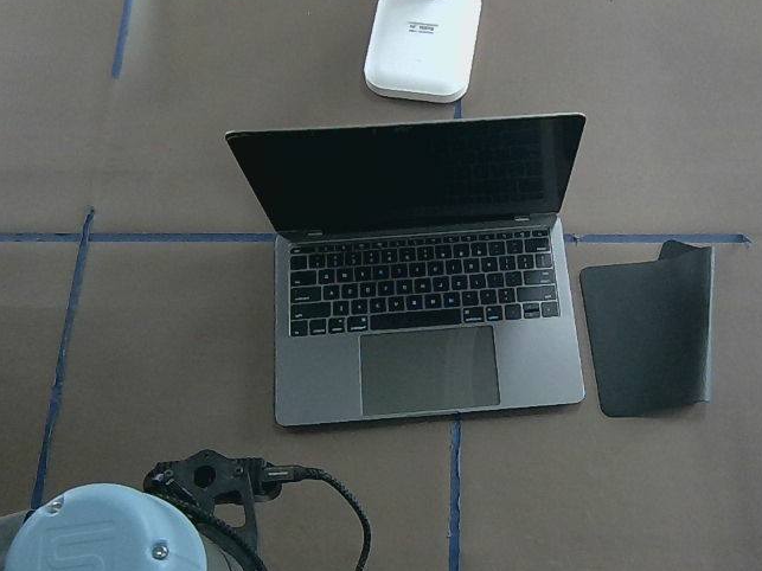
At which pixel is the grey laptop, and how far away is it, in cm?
(452, 241), 88.9 cm
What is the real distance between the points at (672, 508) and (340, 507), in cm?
31.7
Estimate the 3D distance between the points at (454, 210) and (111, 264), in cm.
37.0
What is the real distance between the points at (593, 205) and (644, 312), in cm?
13.7
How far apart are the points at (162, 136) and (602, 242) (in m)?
0.508
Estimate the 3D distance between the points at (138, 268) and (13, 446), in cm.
21.5
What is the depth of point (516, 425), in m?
0.825
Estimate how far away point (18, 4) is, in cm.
100.7
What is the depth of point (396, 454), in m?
0.816
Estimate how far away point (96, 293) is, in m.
0.868
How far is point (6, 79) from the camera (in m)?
0.969
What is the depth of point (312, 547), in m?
0.785
